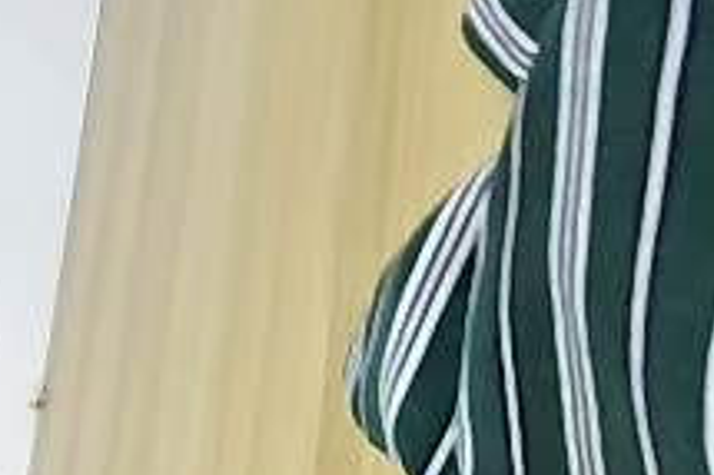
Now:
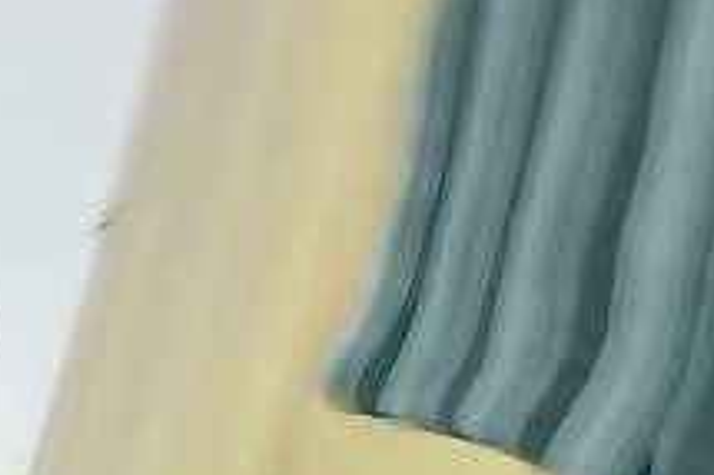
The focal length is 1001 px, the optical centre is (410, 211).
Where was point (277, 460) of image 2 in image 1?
out of view
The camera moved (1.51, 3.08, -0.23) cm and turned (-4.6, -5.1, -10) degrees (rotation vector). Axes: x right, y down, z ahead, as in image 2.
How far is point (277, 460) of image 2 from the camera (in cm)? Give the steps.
Match in image 1: out of view, so can't triangulate
Estimated depth ≈ 31.3 cm
